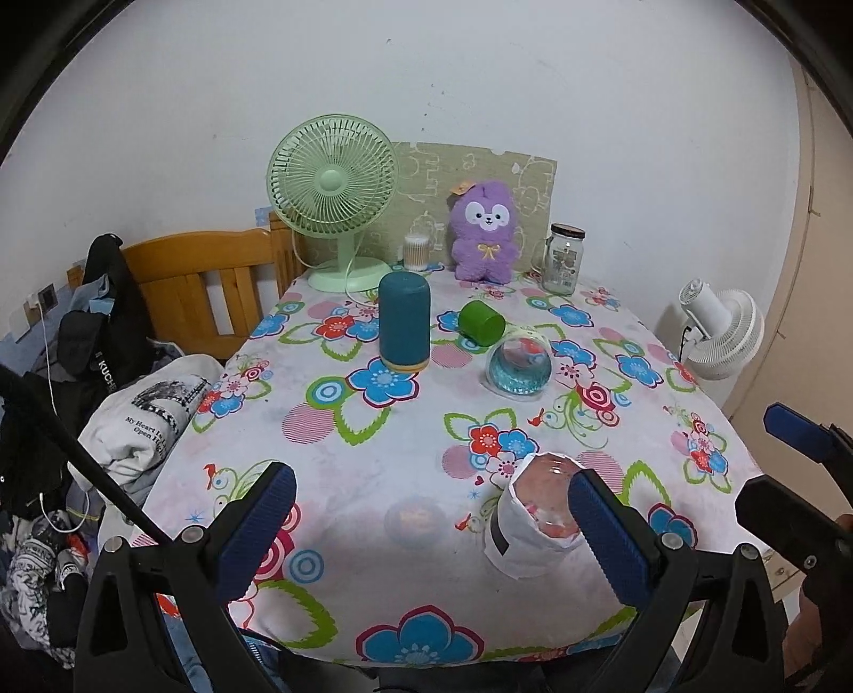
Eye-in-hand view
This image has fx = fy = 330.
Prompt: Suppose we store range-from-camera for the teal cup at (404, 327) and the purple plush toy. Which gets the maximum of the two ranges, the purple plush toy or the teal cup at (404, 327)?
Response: The purple plush toy

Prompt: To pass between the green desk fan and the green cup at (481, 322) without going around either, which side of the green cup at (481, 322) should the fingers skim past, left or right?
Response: Left

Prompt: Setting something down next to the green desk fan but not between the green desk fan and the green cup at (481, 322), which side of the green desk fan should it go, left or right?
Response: Left

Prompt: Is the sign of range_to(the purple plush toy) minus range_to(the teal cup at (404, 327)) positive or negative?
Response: Positive

